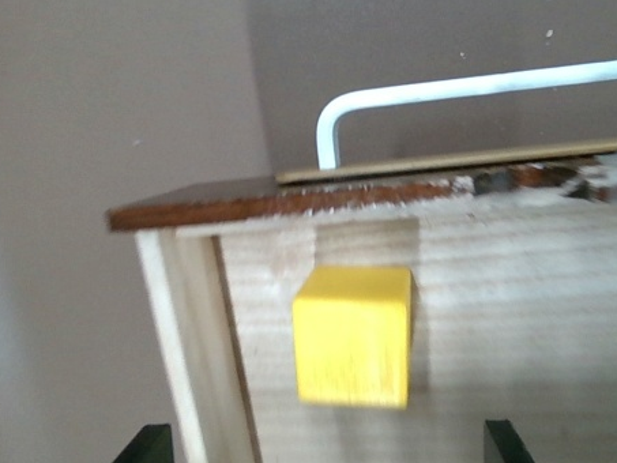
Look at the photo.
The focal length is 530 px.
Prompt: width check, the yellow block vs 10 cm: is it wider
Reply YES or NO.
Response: NO.

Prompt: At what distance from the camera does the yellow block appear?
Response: 22.1 cm.

